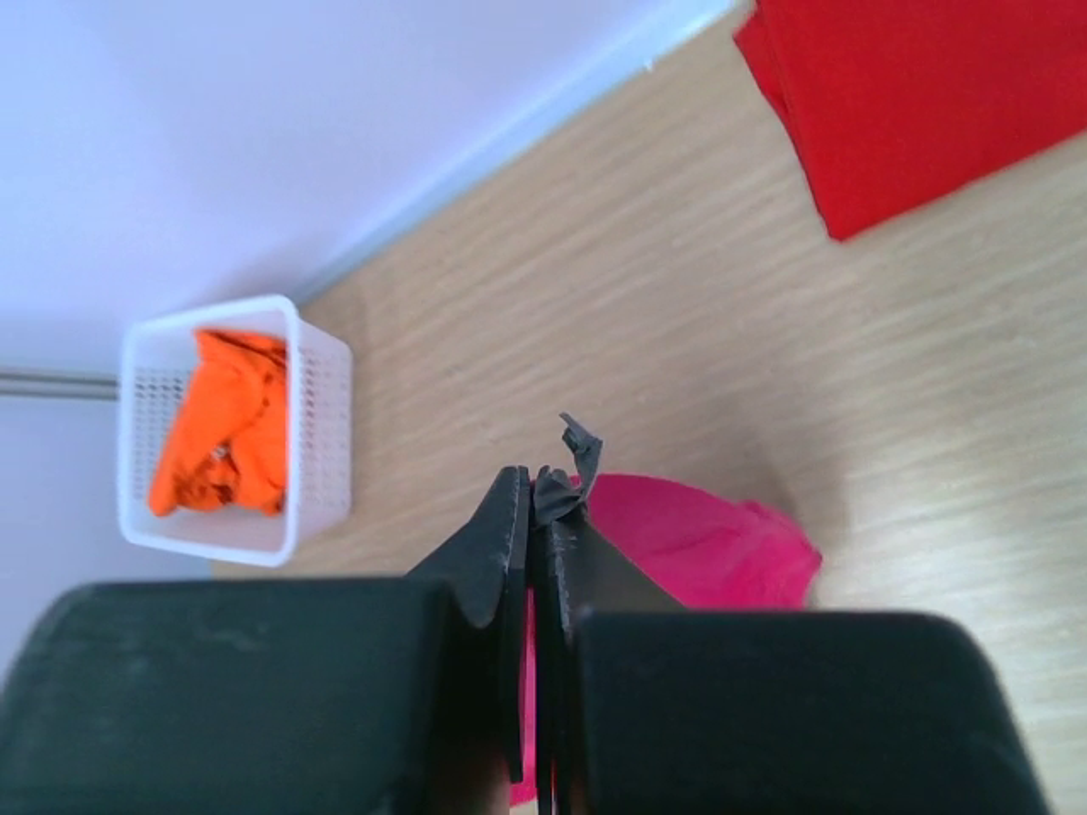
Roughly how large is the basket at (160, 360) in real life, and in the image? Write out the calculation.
Real size ~ 26.7 cm
Edge pixels: (234, 301), (234, 561)
Size in the image = 561 - 301 = 260 px
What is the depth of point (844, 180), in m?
0.444
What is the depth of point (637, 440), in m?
0.542
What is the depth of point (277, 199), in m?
0.640
